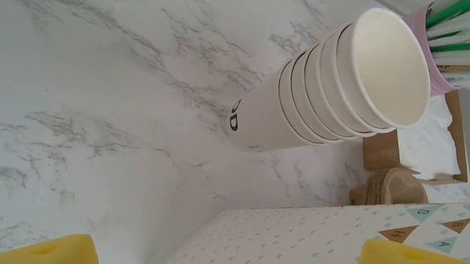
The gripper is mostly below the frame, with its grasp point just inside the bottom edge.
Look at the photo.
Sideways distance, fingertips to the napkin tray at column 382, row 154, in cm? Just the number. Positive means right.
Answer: +22.8
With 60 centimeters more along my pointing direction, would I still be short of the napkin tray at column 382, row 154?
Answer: No
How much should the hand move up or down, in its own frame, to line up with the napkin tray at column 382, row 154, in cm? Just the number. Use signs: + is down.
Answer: +14.9
